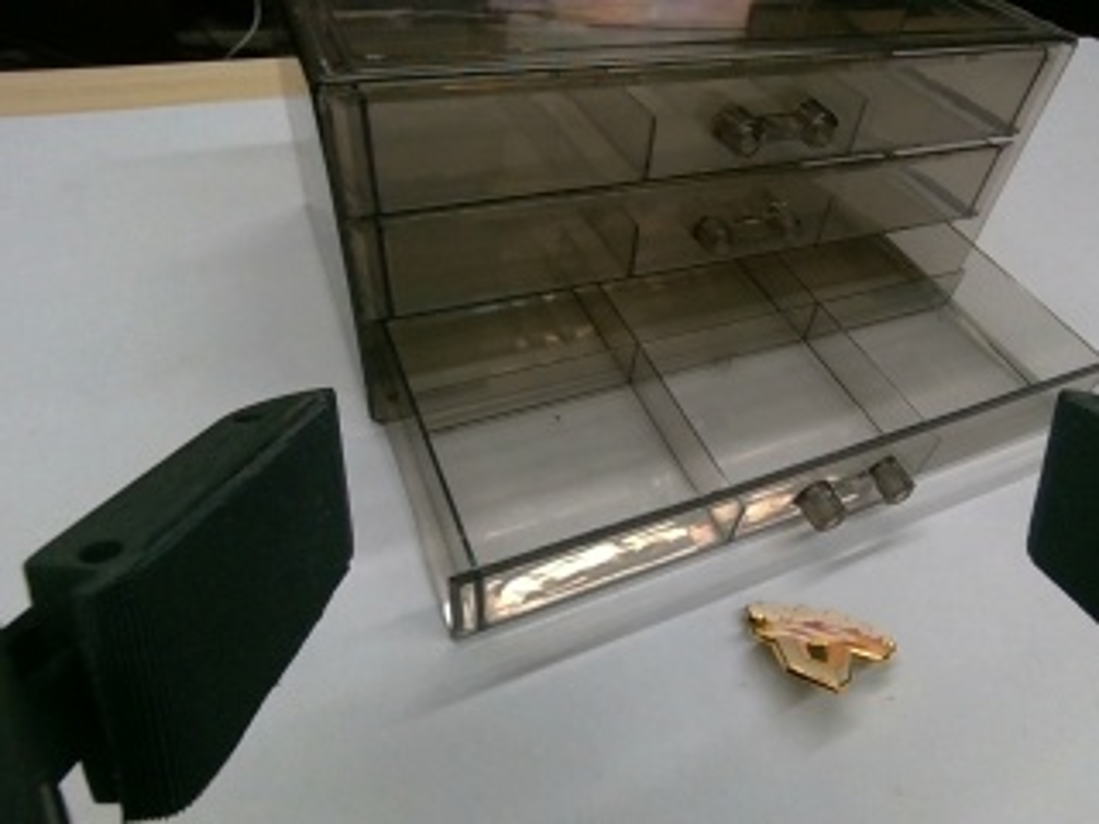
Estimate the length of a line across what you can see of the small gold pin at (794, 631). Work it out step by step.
Actual size ~ 2.9 cm
Endpoints: (747, 608), (854, 662)
Apparent size = sqrt((854 - 747)**2 + (662 - 608)**2) = 120 px
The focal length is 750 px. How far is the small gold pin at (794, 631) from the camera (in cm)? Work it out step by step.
Distance = focal length * actual size / apparent size = 750 * 2.9 / 120 = 18.1 cm
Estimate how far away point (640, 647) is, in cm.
18.7
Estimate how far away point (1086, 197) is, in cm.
39.6
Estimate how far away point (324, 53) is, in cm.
16.1
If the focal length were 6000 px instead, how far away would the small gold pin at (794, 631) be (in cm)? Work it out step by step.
Distance = focal length * actual size / apparent size = 6000 * 2.9 / 120 = 145.0 cm
